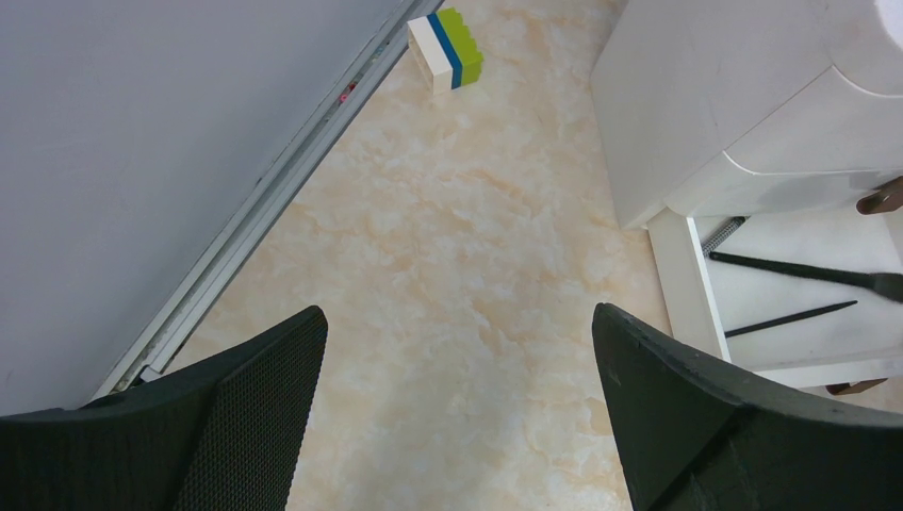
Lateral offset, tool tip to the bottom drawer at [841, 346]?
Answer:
Just about 330 millimetres right.
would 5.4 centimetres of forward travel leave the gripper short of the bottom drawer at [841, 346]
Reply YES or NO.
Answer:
YES
